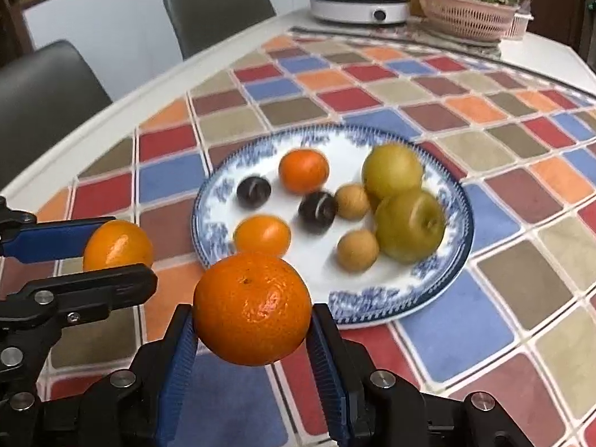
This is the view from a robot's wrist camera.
How far is the tangerine at pixel (251, 300) to the blue-and-white plate at pixel (388, 290), in centimeters? No need to be exact. The actual distance between the tangerine at pixel (251, 300) and the blue-and-white plate at pixel (388, 290) is close to 13 cm.
How wide does the hand have to open to take the tangerine at pixel (251, 300), in centimeters? No need to be exact. The real width of the tangerine at pixel (251, 300) is roughly 4 cm.
Work out how far the blue-and-white plate is from the camera's viewpoint. (Unit: centimeters) No need to be exact. Looking through the camera, the blue-and-white plate is about 20 cm away.
Could you estimate how far the tangerine at pixel (251, 300) is from the camera, in centimeters? No need to be exact. The picture puts the tangerine at pixel (251, 300) at a depth of 10 cm.
